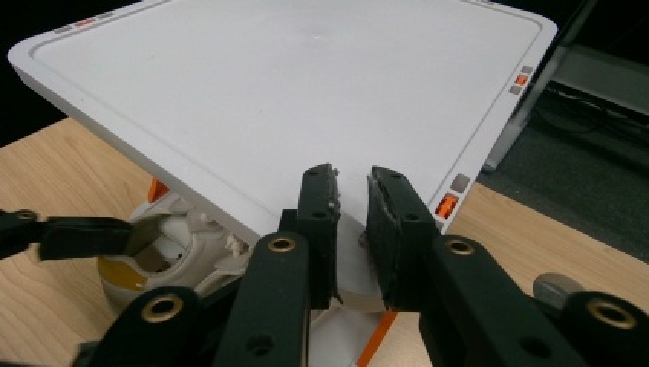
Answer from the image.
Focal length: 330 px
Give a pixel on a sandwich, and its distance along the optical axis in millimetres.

I don't see the sandwich anywhere in the frame.

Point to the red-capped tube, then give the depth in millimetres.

I can't find the red-capped tube in this picture.

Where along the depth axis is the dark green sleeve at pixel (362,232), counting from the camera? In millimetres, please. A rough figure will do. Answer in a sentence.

There isn't a dark green sleeve in this view.

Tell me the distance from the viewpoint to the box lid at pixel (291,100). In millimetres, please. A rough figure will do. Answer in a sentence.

The box lid at pixel (291,100) is at a depth of 169 mm.

